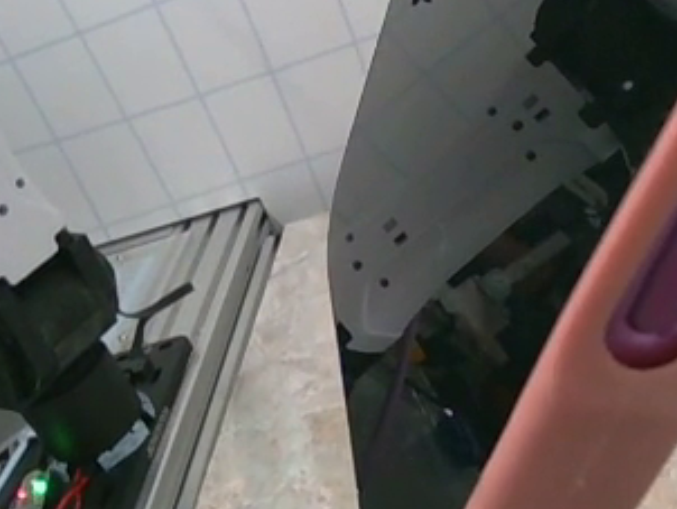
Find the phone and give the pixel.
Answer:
(436,200)

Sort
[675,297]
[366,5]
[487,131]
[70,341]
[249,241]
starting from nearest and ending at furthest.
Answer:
[675,297] → [487,131] → [70,341] → [366,5] → [249,241]

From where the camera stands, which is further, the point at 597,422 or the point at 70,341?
the point at 70,341

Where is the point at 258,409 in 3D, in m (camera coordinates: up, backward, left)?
(-0.097, -0.556, 0.049)

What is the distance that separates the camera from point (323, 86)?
769 mm

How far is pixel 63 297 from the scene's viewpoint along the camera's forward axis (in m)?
0.502

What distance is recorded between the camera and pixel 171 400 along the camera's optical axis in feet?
1.970

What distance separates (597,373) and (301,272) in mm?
639

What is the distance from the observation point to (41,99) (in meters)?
0.801

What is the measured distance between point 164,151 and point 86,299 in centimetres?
32.7

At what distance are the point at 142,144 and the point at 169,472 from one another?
37.1cm

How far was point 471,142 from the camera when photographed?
97 mm

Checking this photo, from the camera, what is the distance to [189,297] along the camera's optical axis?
0.721m

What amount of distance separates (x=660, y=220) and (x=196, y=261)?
29.32 inches

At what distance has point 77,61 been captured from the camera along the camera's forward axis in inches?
30.64

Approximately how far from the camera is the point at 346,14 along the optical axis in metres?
0.733

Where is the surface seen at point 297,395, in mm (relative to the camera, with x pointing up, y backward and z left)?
(-88, -553, 25)

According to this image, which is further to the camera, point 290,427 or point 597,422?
point 290,427
